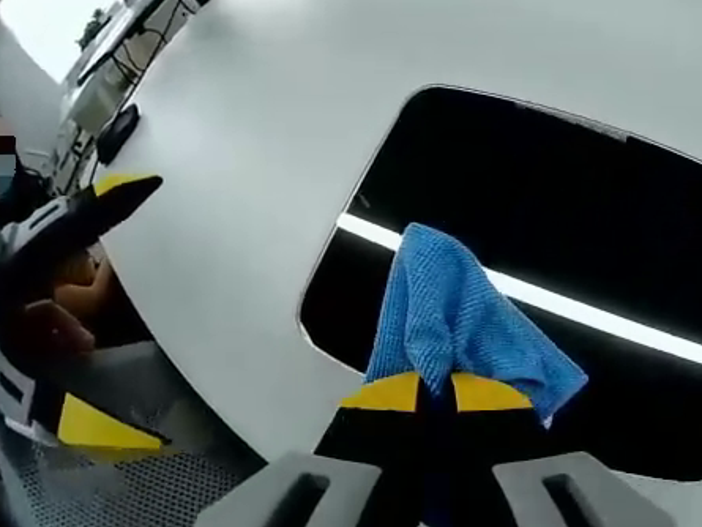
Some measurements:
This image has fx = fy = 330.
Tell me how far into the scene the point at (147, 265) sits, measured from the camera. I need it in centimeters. 25.2 centimeters
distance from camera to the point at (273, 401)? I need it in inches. 6.6 inches
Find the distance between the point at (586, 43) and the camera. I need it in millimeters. 144 millimeters
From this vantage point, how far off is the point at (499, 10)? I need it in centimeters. 18.1 centimeters
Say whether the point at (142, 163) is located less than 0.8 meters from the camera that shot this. Yes
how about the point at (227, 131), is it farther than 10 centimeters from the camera Yes
